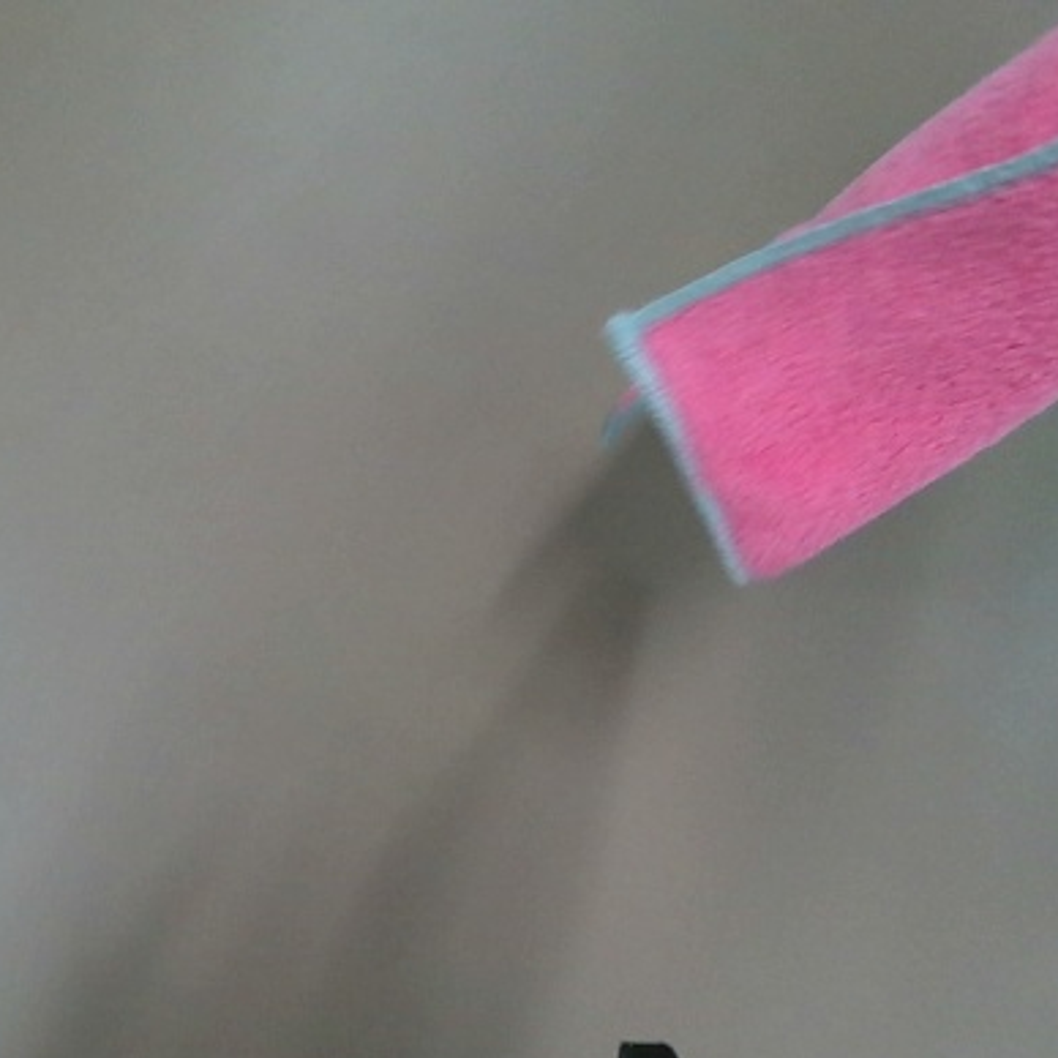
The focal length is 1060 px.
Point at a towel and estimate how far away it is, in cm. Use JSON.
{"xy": [1056, 216], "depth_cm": 26.3}
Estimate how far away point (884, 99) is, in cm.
56.7
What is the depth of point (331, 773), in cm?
38.5
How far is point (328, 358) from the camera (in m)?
0.420
